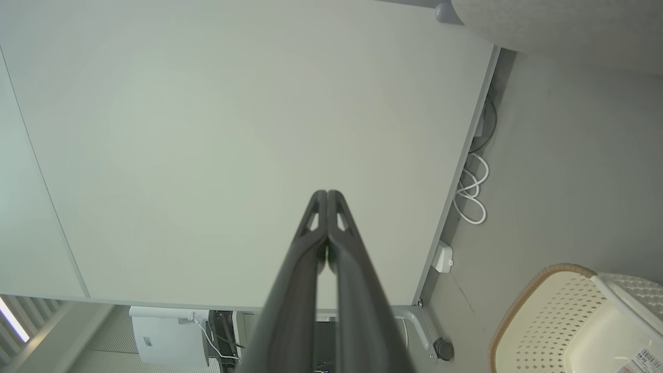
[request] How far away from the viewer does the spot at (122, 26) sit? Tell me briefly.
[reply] Around 20.6 inches.
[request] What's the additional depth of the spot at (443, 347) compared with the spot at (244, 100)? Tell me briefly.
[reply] 8.1 inches farther.
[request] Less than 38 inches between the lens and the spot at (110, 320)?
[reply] No.
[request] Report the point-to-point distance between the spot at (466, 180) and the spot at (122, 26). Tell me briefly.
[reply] ~38.4 inches
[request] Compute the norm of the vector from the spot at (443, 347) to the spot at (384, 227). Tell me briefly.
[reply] 17.5 inches
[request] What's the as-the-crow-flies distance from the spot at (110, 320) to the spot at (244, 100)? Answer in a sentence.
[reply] It's about 116.3 inches.
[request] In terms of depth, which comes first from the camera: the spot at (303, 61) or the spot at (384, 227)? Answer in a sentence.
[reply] The spot at (303, 61) is nearer.
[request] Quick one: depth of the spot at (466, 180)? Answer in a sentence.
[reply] I'd estimate 31.3 inches.
